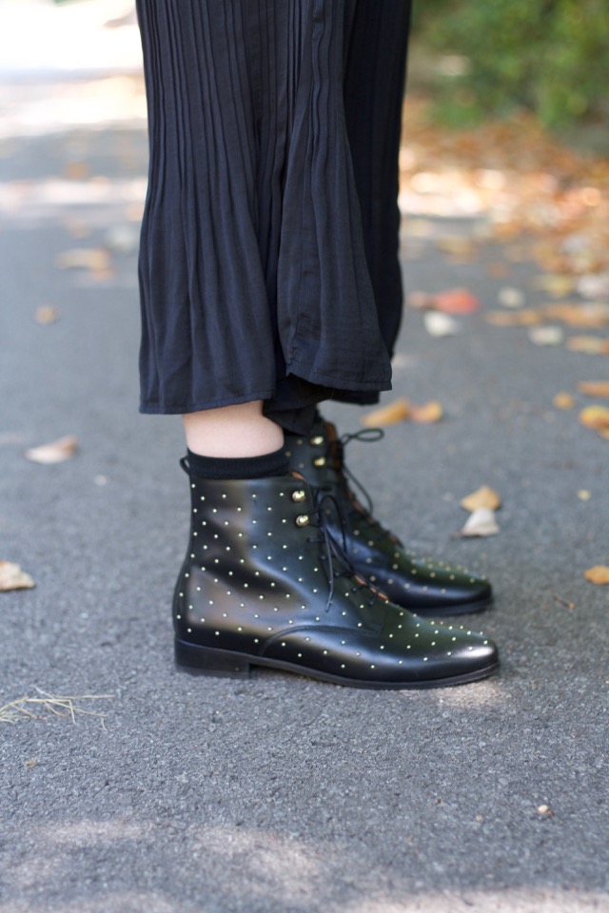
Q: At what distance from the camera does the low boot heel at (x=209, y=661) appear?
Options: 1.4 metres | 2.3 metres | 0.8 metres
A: 1.4 metres
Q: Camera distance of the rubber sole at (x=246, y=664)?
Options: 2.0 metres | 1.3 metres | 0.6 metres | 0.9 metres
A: 1.3 metres
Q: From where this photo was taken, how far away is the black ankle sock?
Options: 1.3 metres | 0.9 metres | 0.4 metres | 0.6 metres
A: 1.3 metres
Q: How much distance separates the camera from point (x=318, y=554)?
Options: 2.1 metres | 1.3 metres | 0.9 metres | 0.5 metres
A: 1.3 metres
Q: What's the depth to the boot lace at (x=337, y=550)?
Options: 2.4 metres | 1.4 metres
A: 1.4 metres
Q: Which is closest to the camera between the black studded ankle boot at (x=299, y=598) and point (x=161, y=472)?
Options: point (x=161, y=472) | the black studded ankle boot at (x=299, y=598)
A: the black studded ankle boot at (x=299, y=598)
